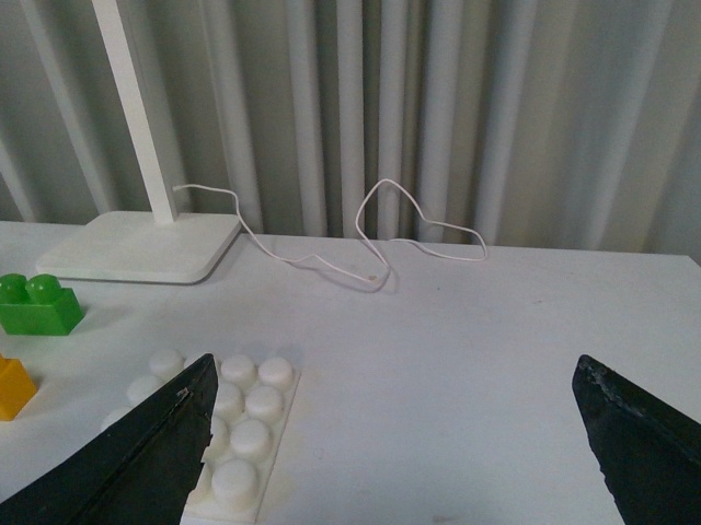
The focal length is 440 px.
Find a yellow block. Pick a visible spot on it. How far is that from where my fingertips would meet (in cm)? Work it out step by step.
Where the fingertips would meet: at (385, 365), depth ~ 10.0 cm
Yellow block: at (18, 388), depth ~ 34.4 cm
Forward = object depth - fingertip depth = 34.4 - 10.0 = 24.4 cm
Right of the fingertips ~ -27.3 cm
Down from the fingertips ~ 7.4 cm
Distance = sqrt(forward**2 + right**2 + down**2) = sqrt(24.4**2 + (-27.3)**2 + 7.4**2) = 37.4 cm
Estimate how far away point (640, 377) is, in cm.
36.6
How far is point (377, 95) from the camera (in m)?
0.530
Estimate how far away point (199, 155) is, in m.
0.626
